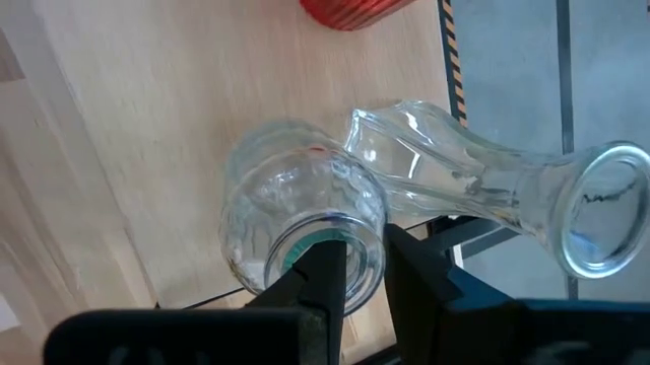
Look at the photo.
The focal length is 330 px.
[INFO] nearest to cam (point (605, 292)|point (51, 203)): Point (51, 203)
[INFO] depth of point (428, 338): 7 centimeters
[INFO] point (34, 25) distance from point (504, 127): 160 centimeters
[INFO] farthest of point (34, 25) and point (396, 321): Point (34, 25)
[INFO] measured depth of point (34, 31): 25 centimeters
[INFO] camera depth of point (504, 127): 149 centimeters
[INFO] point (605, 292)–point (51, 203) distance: 273 centimeters
